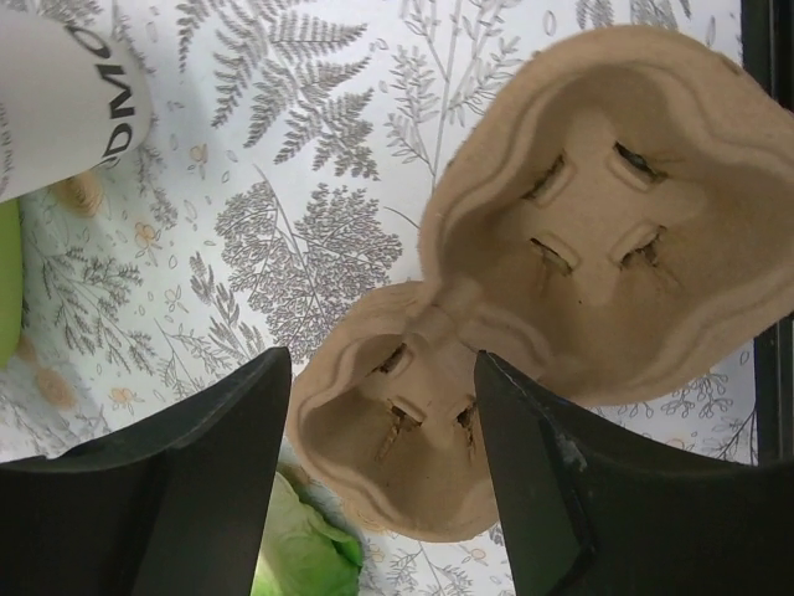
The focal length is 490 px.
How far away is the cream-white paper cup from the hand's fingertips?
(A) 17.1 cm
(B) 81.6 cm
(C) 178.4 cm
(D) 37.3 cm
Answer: (A) 17.1 cm
